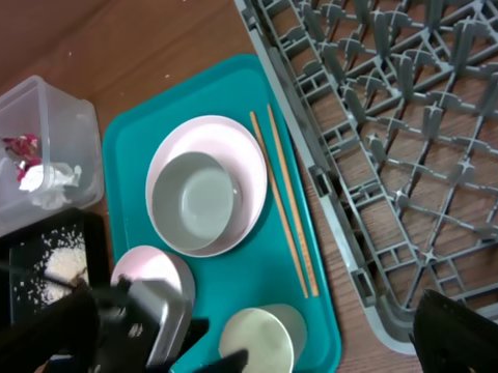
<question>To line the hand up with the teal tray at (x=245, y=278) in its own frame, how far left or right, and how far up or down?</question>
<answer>Left by 1.4 centimetres, down by 20.7 centimetres</answer>
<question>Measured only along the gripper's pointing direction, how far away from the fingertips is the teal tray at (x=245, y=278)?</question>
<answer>25.9 centimetres</answer>
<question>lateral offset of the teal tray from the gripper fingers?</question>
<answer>Left by 1.4 centimetres</answer>
